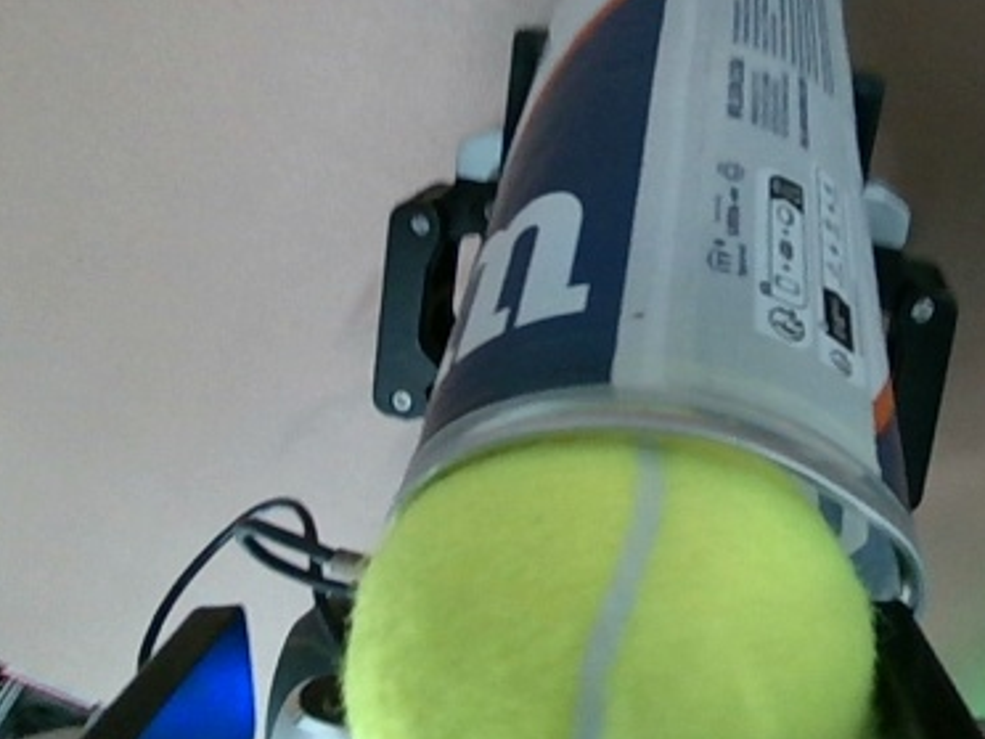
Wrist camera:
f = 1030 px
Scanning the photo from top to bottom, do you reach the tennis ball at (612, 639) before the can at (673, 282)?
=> no
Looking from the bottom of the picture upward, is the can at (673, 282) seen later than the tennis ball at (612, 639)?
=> yes
